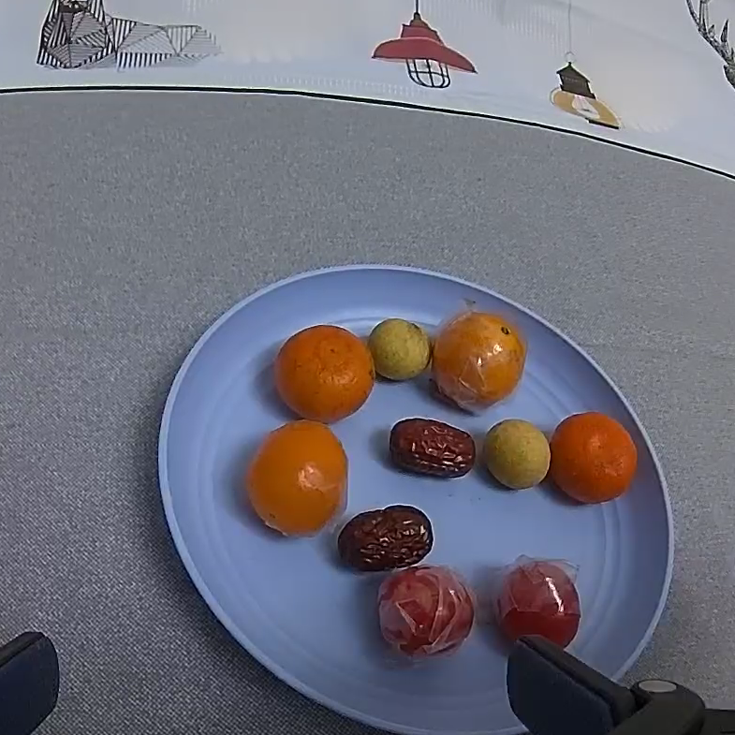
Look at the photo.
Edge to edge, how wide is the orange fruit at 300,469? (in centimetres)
3.3 centimeters
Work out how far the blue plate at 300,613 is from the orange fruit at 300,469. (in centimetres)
4.8 centimeters
